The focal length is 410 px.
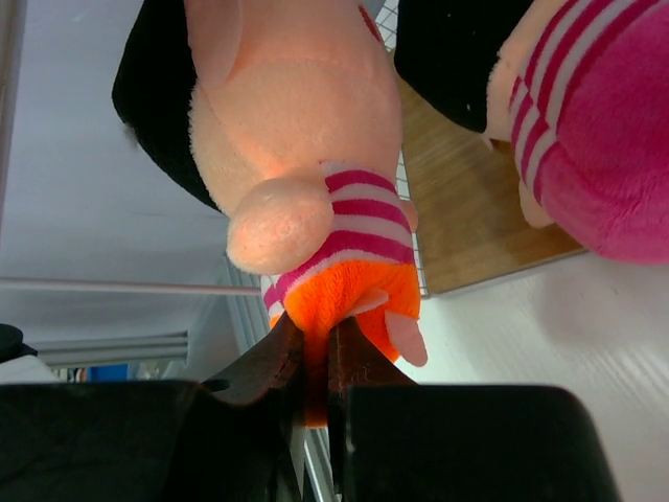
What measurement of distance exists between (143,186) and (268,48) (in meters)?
0.392

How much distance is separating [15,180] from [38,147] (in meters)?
0.048

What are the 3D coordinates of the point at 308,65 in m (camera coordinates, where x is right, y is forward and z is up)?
(-0.008, 0.125, 0.057)

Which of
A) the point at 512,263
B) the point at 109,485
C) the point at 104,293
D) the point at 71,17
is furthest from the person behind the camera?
the point at 104,293

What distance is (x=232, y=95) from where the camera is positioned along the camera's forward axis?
0.125 meters

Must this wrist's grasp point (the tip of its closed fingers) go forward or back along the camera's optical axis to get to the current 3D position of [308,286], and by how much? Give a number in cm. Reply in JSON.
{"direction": "back", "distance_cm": 3.8}

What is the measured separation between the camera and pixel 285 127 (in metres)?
0.124

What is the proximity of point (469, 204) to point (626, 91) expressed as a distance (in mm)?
155

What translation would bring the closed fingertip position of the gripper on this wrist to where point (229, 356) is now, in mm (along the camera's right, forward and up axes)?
(-141, 413, -120)

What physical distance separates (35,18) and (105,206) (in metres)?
0.201

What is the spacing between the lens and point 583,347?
20.0 centimetres

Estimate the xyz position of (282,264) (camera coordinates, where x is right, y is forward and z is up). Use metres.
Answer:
(-0.014, 0.111, -0.003)

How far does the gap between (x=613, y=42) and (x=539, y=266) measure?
14.3cm

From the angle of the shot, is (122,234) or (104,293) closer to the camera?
(122,234)

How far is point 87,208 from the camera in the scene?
0.459 m

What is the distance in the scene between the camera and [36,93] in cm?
35.1

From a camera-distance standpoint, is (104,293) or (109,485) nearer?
(109,485)

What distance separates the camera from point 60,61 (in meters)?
0.338

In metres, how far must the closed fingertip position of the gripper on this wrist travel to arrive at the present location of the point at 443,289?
0.134

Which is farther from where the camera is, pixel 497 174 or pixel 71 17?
pixel 71 17

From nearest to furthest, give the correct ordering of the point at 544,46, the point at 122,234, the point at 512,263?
the point at 544,46 → the point at 512,263 → the point at 122,234

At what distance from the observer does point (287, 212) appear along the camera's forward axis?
4.22 inches

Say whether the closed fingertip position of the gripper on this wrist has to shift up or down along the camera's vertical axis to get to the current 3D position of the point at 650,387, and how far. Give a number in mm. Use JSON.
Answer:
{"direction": "down", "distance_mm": 39}

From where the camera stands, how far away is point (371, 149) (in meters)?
0.134

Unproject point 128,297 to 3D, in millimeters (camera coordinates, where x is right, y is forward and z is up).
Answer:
(-307, 604, -64)

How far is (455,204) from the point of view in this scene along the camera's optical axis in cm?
25.9

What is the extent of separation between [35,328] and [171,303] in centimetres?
18.4
